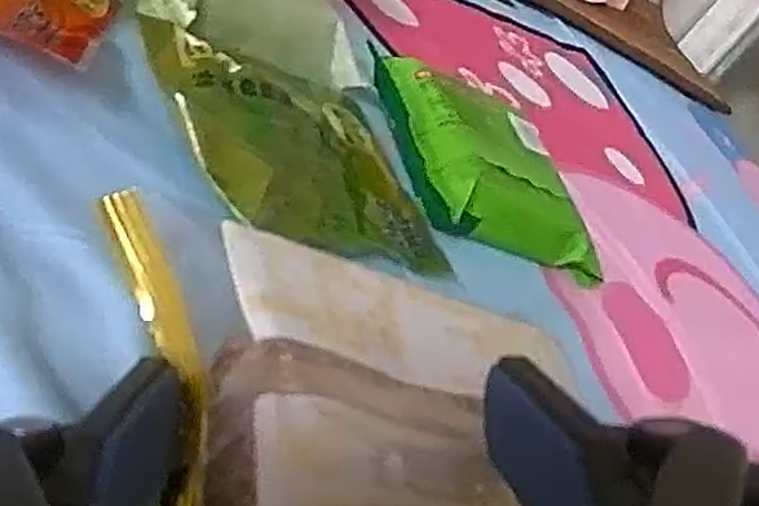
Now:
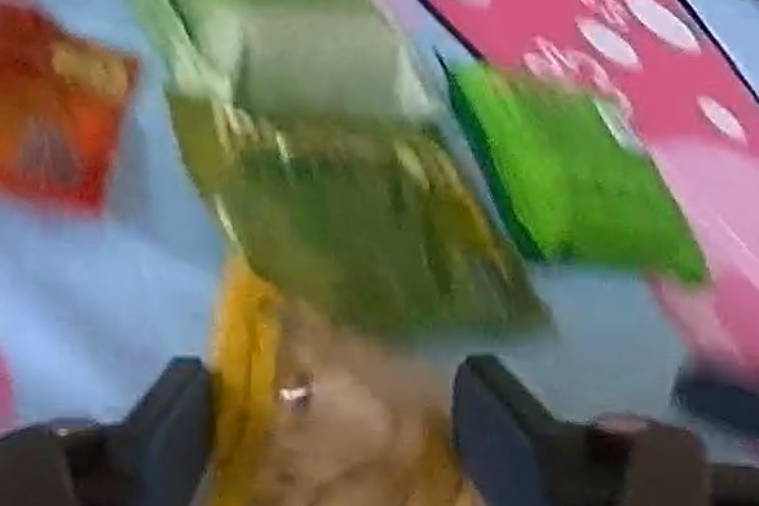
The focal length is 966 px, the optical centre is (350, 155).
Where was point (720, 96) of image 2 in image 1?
[625, 149]
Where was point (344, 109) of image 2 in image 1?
[285, 61]
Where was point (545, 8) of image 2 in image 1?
[469, 45]
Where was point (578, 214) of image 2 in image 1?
[484, 190]
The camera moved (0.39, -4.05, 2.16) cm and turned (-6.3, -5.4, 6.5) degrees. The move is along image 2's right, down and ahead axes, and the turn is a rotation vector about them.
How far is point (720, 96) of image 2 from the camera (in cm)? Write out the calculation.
Match in image 1: (625, 149)
Lens distortion: too large to triangulate
Depth ≈ 39.3 cm
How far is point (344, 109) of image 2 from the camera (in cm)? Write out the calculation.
Match in image 1: (285, 61)
Lens distortion: small
Corrected for the turn = (285, 61) rotated by (6.3, 5.4, -6.5) degrees = (359, -44)
Parallax in y = -44 - 109 = -153 px
Pixels from centre = -44 - 155 = -199 px
Depth = (focal length · move down - pixels from centre · move ahead) / parallax = (966 · (-4.05) - (-199) · 2.16) / (-153) = (-3912.3 - (-429.84)) / (-153) = -3482.46 / (-153) = 22.8 cm
